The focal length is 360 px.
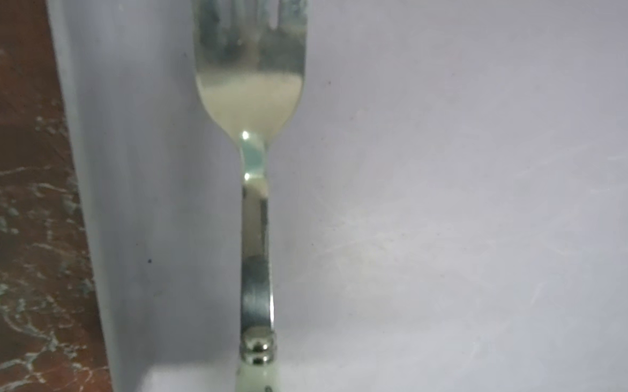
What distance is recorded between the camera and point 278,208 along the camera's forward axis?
103 millimetres

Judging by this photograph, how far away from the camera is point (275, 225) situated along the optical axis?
104 millimetres

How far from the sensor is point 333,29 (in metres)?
0.095

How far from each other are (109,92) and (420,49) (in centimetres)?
7.9

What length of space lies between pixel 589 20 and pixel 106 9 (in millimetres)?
120

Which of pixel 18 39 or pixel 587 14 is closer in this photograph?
pixel 18 39

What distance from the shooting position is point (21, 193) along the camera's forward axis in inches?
3.55

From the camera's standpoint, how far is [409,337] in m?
0.123

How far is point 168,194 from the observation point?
3.73 inches

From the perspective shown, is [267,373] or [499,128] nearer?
[267,373]

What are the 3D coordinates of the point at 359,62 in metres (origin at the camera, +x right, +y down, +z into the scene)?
(0.011, -0.032, 0.098)

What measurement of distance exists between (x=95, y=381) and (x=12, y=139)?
0.077m

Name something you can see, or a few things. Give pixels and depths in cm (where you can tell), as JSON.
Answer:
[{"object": "fork", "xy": [252, 88]}, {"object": "lilac mat", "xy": [522, 238], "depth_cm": 12.2}]

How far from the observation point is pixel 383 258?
0.374 feet

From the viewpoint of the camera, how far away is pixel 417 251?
0.116 meters

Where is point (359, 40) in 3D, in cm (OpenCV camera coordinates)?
(1.0, -3.6, 9.7)

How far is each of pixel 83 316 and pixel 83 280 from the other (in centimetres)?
1.2

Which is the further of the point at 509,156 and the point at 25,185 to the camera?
the point at 509,156
